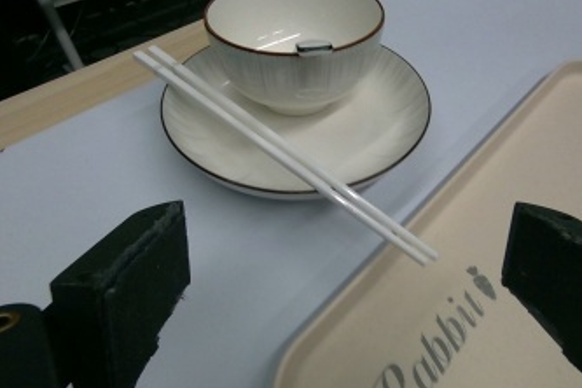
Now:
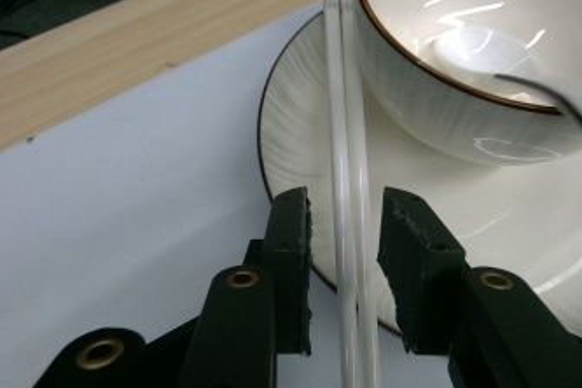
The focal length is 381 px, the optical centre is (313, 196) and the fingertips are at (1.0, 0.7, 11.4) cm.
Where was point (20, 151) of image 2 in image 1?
out of view
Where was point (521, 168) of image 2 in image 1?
[340, 113]
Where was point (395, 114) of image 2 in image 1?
[249, 95]
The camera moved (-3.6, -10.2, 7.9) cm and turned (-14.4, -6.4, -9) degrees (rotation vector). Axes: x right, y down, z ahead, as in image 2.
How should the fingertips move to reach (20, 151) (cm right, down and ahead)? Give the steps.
In image 1: out of view, so can't triangulate
Depth by eye ≈ 18.6 cm
Right of the camera ≈ -14.5 cm
Down from the camera ≈ -2.2 cm
Offset = (right, down, depth) − fingertips = (-14.5, -2.2, 18.6) − (1.0, 0.7, 11.4) = (-15.5, -2.9, 7.2) cm
Would closing now pinch that exact spot? no
